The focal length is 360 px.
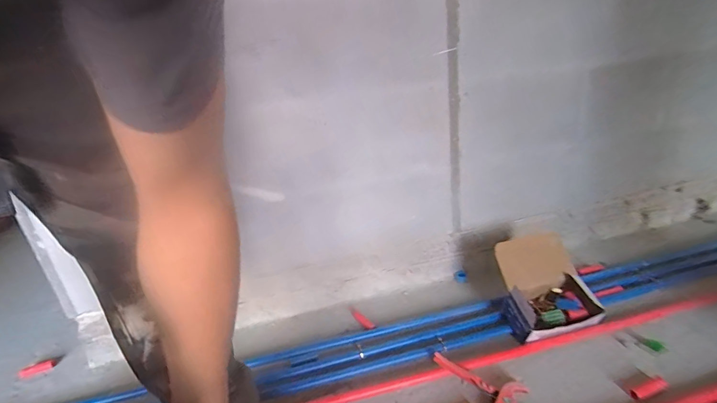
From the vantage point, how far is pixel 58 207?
1.198 feet

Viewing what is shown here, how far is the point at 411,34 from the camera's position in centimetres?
90.2

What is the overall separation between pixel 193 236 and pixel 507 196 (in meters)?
1.15

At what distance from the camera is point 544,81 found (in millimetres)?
1051

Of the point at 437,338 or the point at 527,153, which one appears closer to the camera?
the point at 437,338

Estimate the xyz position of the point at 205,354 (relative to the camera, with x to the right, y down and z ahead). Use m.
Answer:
(-0.144, 0.144, 0.339)

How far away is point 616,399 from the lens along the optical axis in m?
0.67

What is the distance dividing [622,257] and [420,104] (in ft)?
2.53

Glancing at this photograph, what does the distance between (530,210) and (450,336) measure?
0.59m

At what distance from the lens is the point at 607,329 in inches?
32.28

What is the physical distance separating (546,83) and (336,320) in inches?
35.82

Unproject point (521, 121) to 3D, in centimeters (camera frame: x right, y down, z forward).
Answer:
(53.3, -26.0, 117.4)

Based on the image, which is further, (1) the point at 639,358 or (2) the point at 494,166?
(2) the point at 494,166

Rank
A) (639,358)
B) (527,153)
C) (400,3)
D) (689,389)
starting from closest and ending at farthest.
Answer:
(689,389), (639,358), (400,3), (527,153)

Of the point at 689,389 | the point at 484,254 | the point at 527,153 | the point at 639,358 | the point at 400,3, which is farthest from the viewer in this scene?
the point at 527,153

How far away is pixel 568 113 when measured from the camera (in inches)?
39.68

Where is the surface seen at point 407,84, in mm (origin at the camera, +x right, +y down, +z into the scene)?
(128, -307, 948)

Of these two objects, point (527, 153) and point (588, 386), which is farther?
point (527, 153)

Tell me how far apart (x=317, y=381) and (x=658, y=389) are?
65.9 cm

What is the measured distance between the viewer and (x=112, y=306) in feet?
1.44

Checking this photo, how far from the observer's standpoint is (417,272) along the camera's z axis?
41.18 inches

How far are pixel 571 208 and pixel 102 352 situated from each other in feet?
4.50

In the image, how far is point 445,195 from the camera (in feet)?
3.16
